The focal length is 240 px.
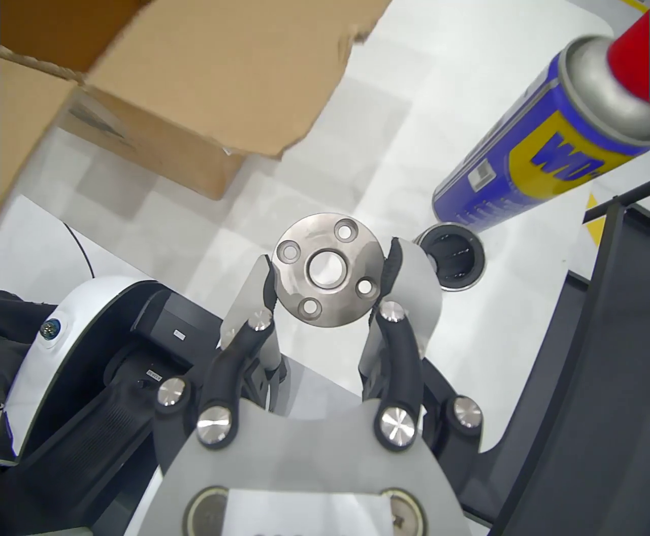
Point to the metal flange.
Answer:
[327,269]

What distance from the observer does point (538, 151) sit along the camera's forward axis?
120mm

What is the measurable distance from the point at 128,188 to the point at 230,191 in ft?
0.430

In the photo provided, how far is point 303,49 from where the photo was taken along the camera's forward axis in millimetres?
106

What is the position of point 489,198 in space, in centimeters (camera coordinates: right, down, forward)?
(12.8, -4.5, 17.3)

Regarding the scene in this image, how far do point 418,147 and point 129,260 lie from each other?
349 mm

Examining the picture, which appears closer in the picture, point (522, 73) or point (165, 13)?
point (165, 13)

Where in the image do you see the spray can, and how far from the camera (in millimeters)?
(533, 163), 126 millimeters

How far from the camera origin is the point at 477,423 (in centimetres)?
6.4

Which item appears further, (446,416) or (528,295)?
(528,295)

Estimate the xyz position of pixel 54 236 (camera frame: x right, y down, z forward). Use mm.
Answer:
(-1155, -106, 1008)

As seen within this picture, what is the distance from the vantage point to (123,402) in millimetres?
527

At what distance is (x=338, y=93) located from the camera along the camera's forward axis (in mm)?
283

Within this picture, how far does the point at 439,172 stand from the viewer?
0.841 feet

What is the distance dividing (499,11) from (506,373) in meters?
0.456

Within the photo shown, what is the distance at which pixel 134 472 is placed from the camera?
0.474m

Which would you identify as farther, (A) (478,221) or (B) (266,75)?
(A) (478,221)

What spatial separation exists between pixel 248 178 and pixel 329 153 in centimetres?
9.7

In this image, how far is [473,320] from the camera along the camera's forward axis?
0.231 meters
